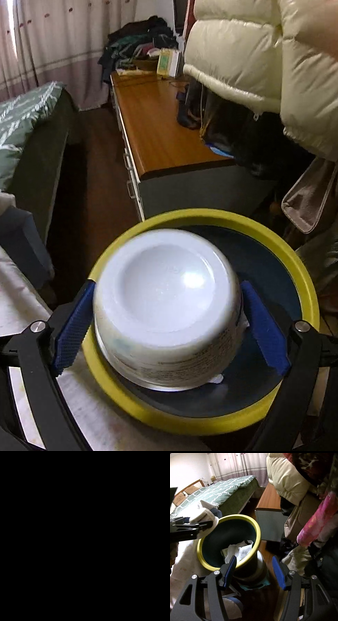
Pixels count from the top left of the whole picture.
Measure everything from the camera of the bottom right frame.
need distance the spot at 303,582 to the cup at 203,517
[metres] 0.220 metres
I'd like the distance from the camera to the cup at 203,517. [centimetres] 16.0 centimetres
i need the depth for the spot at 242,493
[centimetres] 116.9 centimetres
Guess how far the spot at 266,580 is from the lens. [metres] 0.504 metres
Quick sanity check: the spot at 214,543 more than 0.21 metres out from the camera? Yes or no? yes
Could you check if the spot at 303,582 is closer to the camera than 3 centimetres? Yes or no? no
